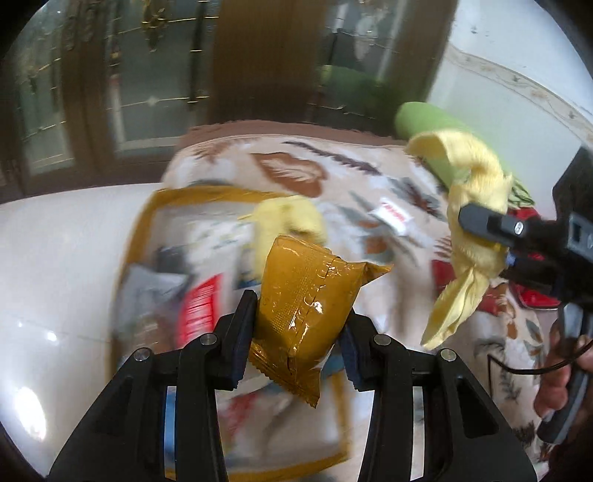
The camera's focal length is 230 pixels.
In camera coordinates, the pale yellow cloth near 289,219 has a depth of 24.3 centimetres.
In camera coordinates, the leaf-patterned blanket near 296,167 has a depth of 39.1 centimetres.
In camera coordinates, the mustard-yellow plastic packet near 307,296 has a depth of 9.7 centimetres.
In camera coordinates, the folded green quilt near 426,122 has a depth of 52.0 centimetres.
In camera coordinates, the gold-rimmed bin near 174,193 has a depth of 24.3 centimetres.
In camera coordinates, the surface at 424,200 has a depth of 45.2 centimetres.
